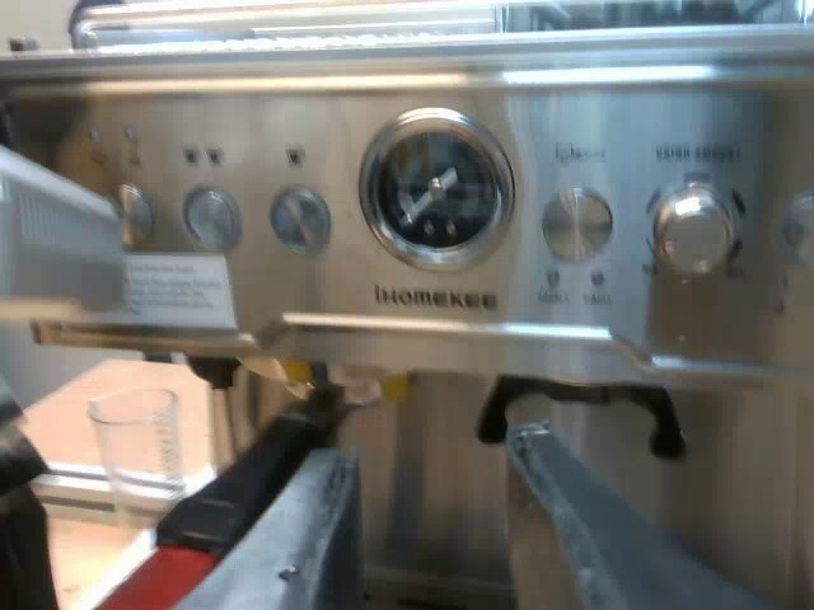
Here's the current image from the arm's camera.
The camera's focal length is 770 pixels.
Prompt: If a divider is placed between the round knob @ (693, 229) and the gauge @ (436, 174), on which side of it in the image does the gauge @ (436, 174) end up, left or right? Answer in JSON.
Response: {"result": "left"}

Prompt: Would the claim 'the gauge @ (436, 174) sits to the left of the round knob @ (693, 229) from the camera's view' be accurate? Answer in JSON.
Response: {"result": "yes"}

Prompt: Which item needs only a narrow doorway for the arm to carry it through, the round knob @ (693, 229) or the gauge @ (436, 174)? Answer in JSON.
Response: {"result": "the round knob"}

Prompt: If a report wrongly lists one of the gauge @ (436, 174) or the round knob @ (693, 229) as the larger, which one does it list? Answer in JSON.
Response: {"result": "the round knob"}

